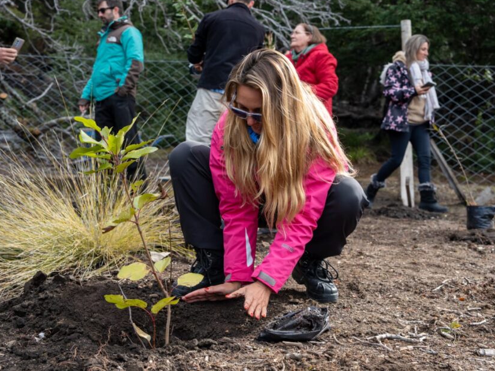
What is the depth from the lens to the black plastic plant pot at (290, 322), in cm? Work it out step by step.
Edge pixels: (258, 337), (329, 319)
Actual size across the view ~ 28.1 cm
Size in the image = sqrt((329 - 258)**2 + (337 - 319)**2) = 73 px
Focal length ~ 610 px
Depth = focal length * actual size / size in the image = 610 * 28.1 / 73 = 234.8 cm
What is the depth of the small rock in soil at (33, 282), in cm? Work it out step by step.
Edge pixels: (23, 294), (44, 273)
Actual size across the view ~ 14.3 cm
Size in the image = sqrt((44 - 23)**2 + (294 - 273)**2) = 30 px
Depth = focal length * actual size / size in the image = 610 * 14.3 / 30 = 290.8 cm
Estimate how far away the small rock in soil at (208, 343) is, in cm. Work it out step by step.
Edge pixels: (197, 344), (217, 343)
Actual size across the view ~ 7.3 cm
Size in the image = sqrt((217 - 197)**2 + (344 - 343)**2) = 20 px
Depth = focal length * actual size / size in the image = 610 * 7.3 / 20 = 222.7 cm
